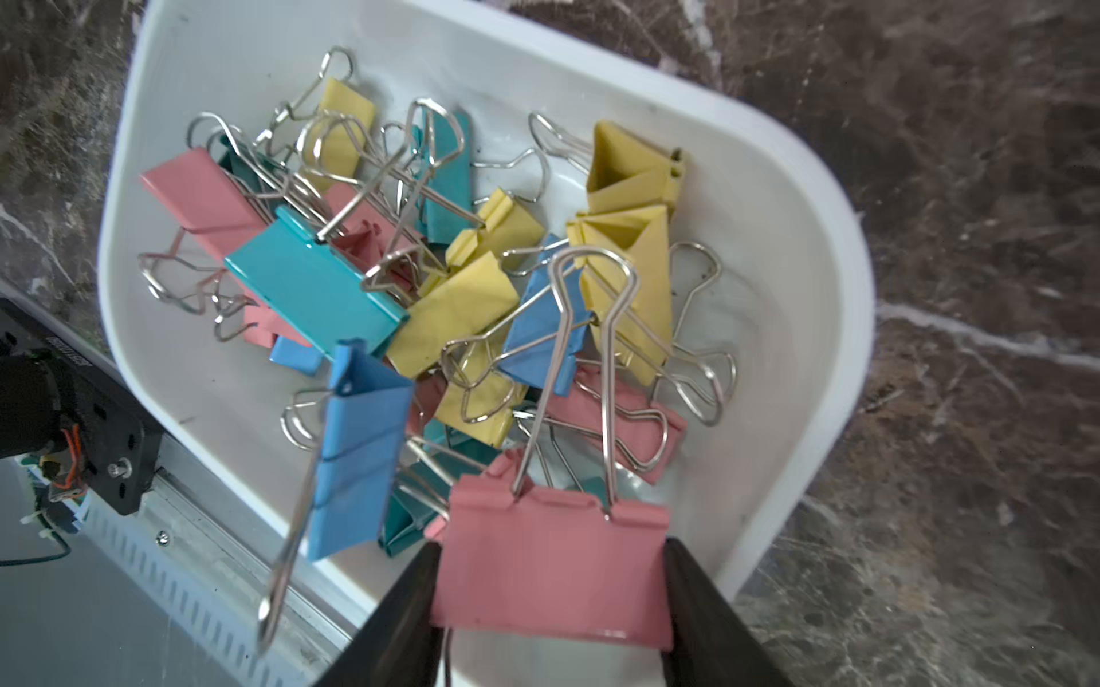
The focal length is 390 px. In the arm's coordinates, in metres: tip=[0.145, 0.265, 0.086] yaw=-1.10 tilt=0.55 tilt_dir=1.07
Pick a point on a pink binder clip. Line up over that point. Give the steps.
Pink binder clip: at (553, 584)
Where the gripper would land: (548, 564)
Error right in the picture ≈ 0.006 m
Error up in the picture ≈ 0.005 m (measured in the arm's xy plane; from this camera angle, the point appears below the landing spot)
Picture right, in the arm's axes = (cos(yaw), sin(yaw)) = (cos(-1.10), sin(-1.10)) = (0.454, -0.891)
Picture up, in the arm's axes = (-sin(yaw), cos(yaw)) = (0.891, 0.454)
Move = error right × picture right + error up × picture up = 0.006 × (0.454, -0.891) + 0.005 × (0.891, 0.454) = (0.007, -0.003) m
Goal = tip + move = (0.145, 0.265) + (0.007, -0.003) = (0.152, 0.262) m
Length of the move = √(0.007² + (-0.003)²) = 0.008 m
Lined up before moving (within 0.02 m)? 0.008 < 0.02, so yes
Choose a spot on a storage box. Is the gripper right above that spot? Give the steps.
Storage box: at (821, 250)
Where the gripper would land: (548, 564)
Error right in the picture ≈ 0.058 m
Error up in the picture ≈ 0.070 m
Picture right, in the arm's axes = (cos(yaw), sin(yaw)) = (cos(-1.10), sin(-1.10)) = (0.454, -0.891)
Picture up, in the arm's axes = (-sin(yaw), cos(yaw)) = (0.891, 0.454)
Move = error right × picture right + error up × picture up = 0.058 × (0.454, -0.891) + 0.070 × (0.891, 0.454) = (0.089, -0.020) m
Goal = tip + move = (0.145, 0.265) + (0.089, -0.020) = (0.234, 0.245) m
Length of the move = √(0.089² + (-0.020)²) = 0.091 m
Lined up (within 0.02 m)? 0.091 ≥ 0.02, so no
